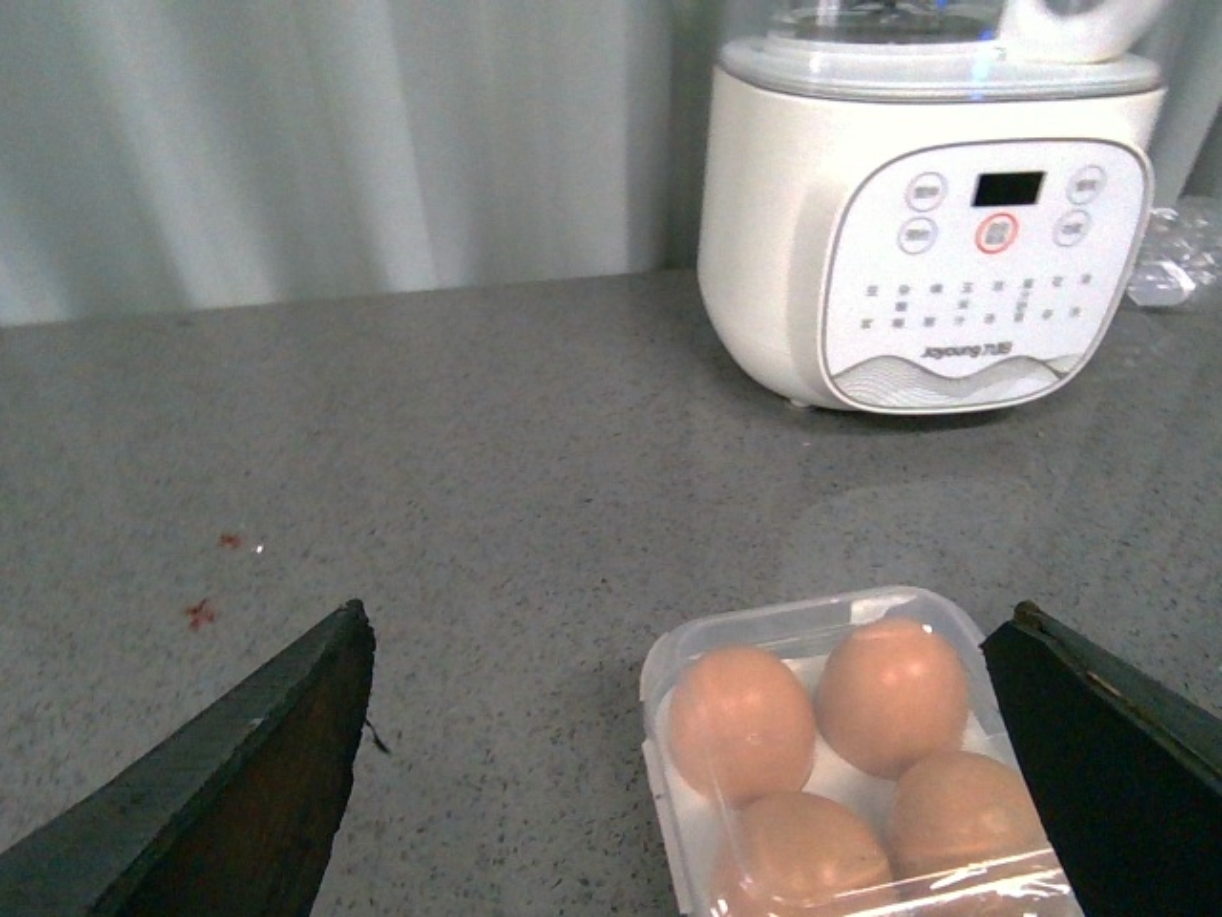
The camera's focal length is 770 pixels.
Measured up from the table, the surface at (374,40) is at 0.19 m.
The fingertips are 0.14 m off the table.
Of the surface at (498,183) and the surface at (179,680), the surface at (498,183) is higher.
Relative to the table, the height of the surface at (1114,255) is 0.10 m.
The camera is 0.22 m above the table.
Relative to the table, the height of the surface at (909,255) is 0.10 m.
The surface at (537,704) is 0.00 m above the table.
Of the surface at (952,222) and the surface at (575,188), the surface at (952,222) is higher.
